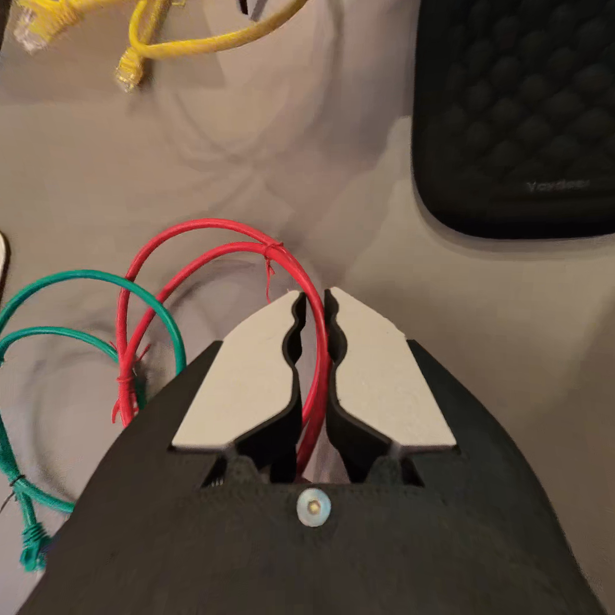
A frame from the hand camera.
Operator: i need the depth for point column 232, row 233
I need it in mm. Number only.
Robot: 195
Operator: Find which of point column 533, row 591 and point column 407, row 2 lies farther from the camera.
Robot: point column 407, row 2
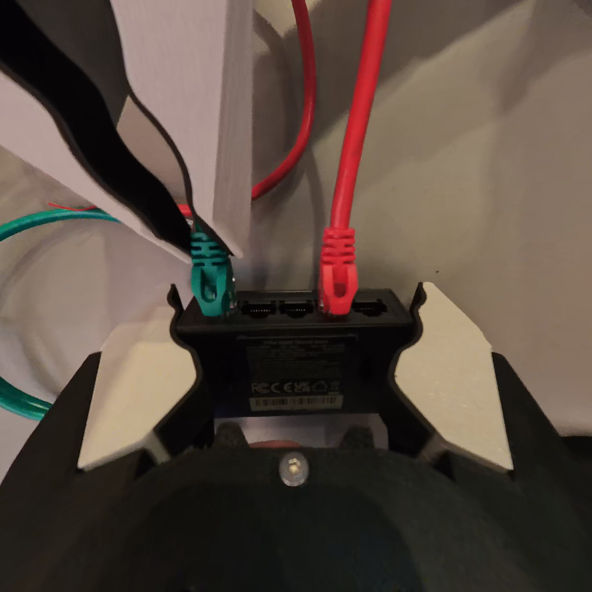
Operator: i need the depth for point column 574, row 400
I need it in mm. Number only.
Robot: 151
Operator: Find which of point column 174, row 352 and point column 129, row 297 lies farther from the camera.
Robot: point column 129, row 297
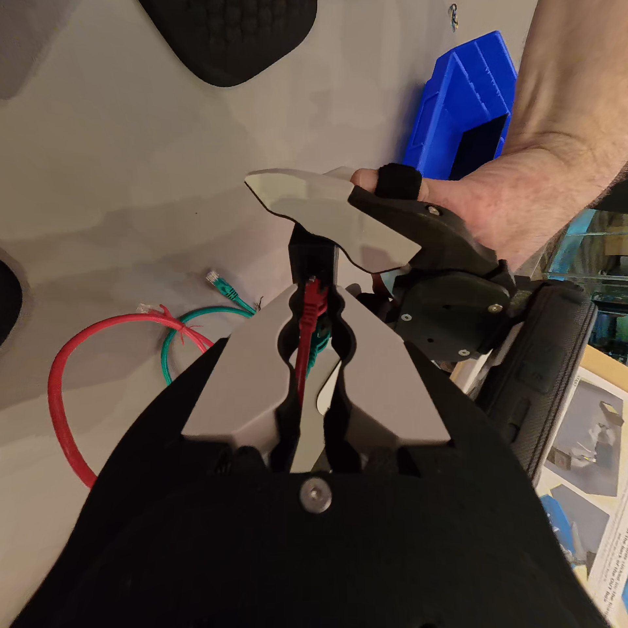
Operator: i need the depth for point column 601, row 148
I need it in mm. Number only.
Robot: 127
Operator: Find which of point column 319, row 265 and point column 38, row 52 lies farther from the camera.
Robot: point column 38, row 52
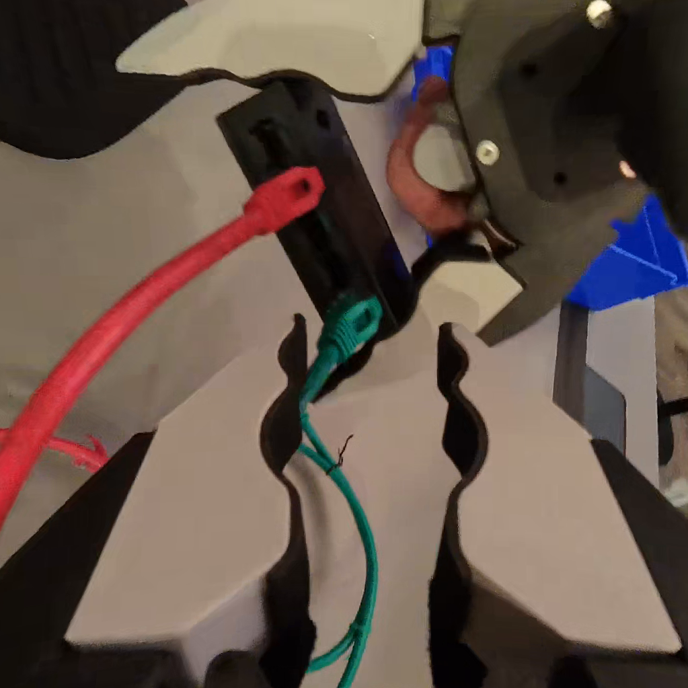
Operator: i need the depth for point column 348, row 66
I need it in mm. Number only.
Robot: 160
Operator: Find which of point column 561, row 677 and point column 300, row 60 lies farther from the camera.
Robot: point column 300, row 60
